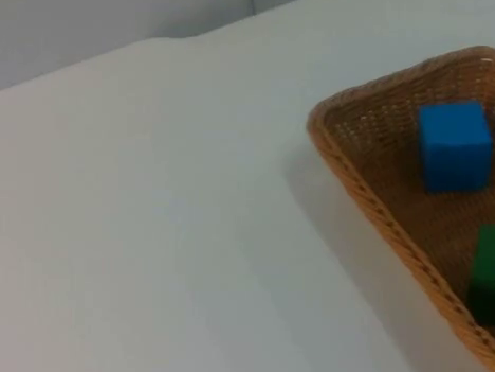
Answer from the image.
Query: Estimate the camera's range to the blue cube.
Result: 50.6 centimetres.
Query: Tell me how wide the blue cube is.
Result: 5.4 centimetres.
